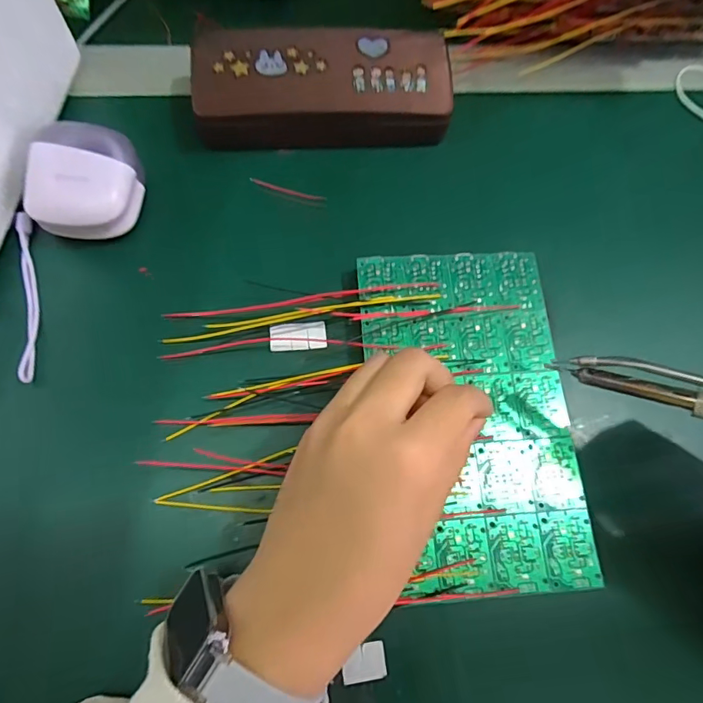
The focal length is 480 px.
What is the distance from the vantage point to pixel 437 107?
11.19 inches

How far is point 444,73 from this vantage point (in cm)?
28.7

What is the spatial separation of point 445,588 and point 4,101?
324 millimetres

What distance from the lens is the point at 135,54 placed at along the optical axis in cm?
32.1

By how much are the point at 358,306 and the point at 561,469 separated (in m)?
0.133

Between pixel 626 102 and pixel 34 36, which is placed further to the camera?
pixel 626 102

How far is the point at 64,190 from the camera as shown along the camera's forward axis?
247 mm

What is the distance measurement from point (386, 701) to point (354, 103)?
12.12 inches

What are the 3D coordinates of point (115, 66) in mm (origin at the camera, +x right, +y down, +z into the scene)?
(-155, -188, 314)

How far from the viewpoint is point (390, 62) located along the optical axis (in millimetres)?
282

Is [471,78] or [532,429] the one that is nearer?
[532,429]

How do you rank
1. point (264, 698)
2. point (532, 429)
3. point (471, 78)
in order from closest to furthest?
point (264, 698), point (532, 429), point (471, 78)

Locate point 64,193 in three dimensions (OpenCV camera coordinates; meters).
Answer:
(-0.149, -0.082, 0.247)

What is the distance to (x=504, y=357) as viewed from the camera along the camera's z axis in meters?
0.254

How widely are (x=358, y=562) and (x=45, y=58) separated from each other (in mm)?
315

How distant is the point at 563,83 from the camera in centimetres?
33.2

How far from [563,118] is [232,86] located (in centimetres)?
22.3

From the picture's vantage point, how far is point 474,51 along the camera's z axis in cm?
33.2

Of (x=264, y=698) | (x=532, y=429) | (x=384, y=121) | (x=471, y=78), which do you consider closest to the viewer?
(x=264, y=698)

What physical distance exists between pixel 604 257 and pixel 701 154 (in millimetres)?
93

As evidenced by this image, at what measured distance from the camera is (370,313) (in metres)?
0.256

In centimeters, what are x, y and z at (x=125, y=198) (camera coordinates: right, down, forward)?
(-12.2, -8.3, 25.7)

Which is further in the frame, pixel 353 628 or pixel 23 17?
pixel 23 17
